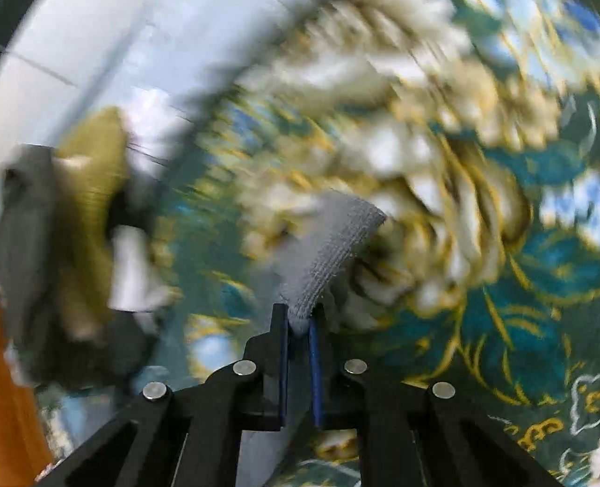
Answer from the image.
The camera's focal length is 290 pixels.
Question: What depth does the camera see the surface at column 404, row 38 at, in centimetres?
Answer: 23.0 cm

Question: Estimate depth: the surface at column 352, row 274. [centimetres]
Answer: 21.3 cm

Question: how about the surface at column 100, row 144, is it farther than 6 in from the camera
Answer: yes

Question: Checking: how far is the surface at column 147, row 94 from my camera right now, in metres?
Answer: 0.366 m

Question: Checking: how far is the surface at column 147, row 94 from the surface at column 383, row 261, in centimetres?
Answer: 42.5 cm

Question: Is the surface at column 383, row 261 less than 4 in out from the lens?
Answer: no

